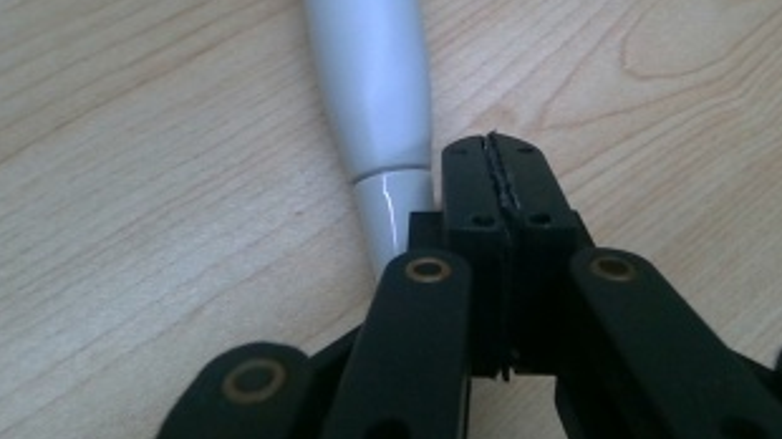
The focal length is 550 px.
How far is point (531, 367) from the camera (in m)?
0.081
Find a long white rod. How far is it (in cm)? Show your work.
Location: (359, 26)
Endpoints: (316, 65), (426, 47)
Span in pixels = √((426 - 316)² + (65 - 47)²) = 111 px
True span ≈ 2.3 cm
Depth = focal length · true span / span in pixels = 550 · 2.3 / 111 = 11.4 cm
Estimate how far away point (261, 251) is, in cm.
11.4
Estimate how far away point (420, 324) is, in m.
0.062
